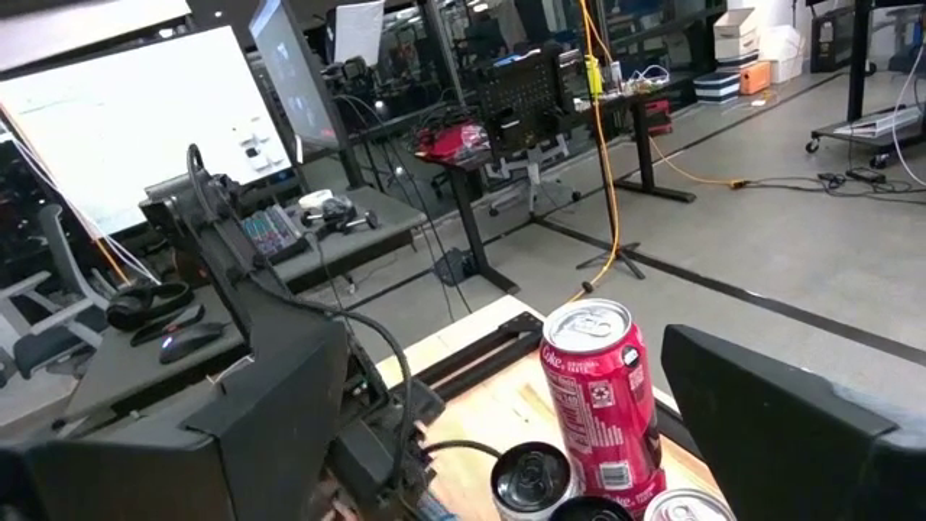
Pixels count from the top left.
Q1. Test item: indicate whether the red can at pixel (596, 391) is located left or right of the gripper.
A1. Right, as far as I can tell.

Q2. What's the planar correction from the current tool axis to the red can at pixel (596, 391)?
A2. Move 6.1 centimeters right and 10.9 centimeters down.

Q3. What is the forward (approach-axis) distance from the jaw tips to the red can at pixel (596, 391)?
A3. 12.9 centimeters forward.

